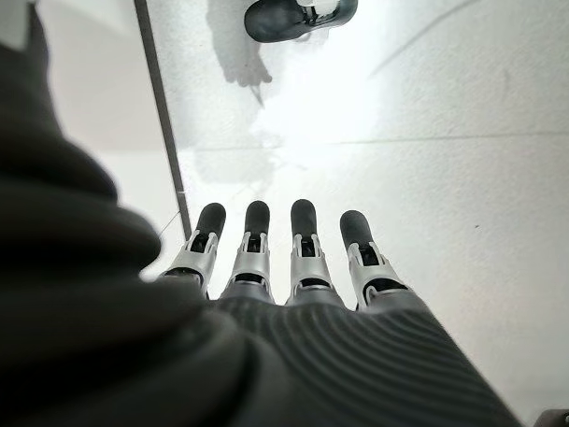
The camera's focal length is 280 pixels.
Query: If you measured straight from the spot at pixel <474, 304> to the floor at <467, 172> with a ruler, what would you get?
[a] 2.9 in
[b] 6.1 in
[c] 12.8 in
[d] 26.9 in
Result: [c]
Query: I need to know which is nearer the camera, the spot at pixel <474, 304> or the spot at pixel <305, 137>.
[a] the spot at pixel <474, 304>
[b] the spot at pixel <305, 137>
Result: [b]
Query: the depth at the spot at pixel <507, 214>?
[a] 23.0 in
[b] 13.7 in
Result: [a]
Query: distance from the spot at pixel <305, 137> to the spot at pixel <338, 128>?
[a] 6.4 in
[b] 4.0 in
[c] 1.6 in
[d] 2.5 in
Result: [d]
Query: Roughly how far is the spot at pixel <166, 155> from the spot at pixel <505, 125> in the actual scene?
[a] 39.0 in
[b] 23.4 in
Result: [b]
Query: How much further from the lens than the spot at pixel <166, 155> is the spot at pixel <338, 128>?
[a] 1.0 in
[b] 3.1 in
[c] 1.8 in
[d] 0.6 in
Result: [b]
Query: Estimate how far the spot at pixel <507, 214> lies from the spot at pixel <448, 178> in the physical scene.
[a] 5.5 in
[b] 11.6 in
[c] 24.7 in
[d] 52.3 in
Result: [a]
